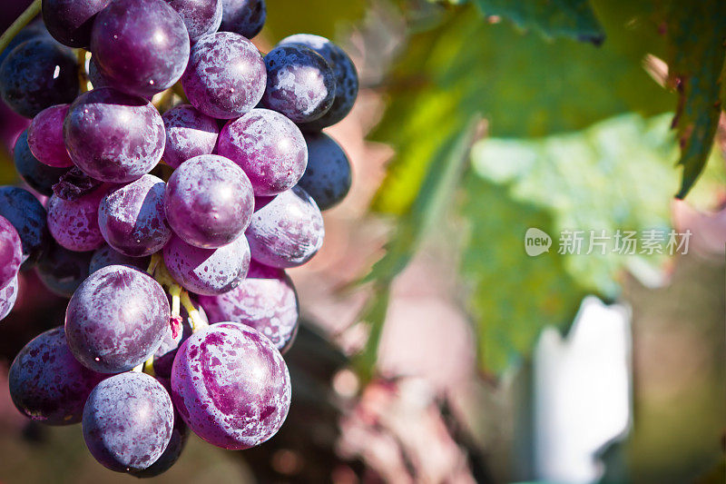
**Along the viewing direction, how far away is the green leaf seen at column 555, row 207?
a. 0.282 metres b. 0.552 metres**
a

**Camera distance of the dark blue grape seen at column 128, row 421?
a. 0.293 metres b. 0.171 metres c. 0.500 metres d. 0.856 metres**
b

**Measure the green leaf seen at column 555, row 207 to the purple grape seen at column 230, row 386, straight line.
a. 0.140 metres b. 0.280 metres c. 0.562 metres**
a

**What depth would a depth sensor at the camera report for the purple grape seen at column 230, row 386?
a. 0.278 metres b. 0.108 metres c. 0.173 metres d. 0.444 metres**
c

**Who is nearer to the camera, the spot at pixel column 564, row 20 or the spot at pixel column 473, row 261?
a. the spot at pixel column 564, row 20 b. the spot at pixel column 473, row 261**
a

**distance camera the spot at pixel column 700, row 5
a. 0.452 metres b. 0.957 metres c. 2.029 metres d. 0.213 metres**
d

**Estimate, in the real 3D scene, the distance from the dark blue grape seen at column 128, row 421 to the spot at pixel column 700, row 5.
a. 0.149 metres b. 0.082 metres c. 0.045 metres**
a

**The spot at pixel column 254, row 406 is less than 0.3 metres from camera, true?
a. No b. Yes**
b

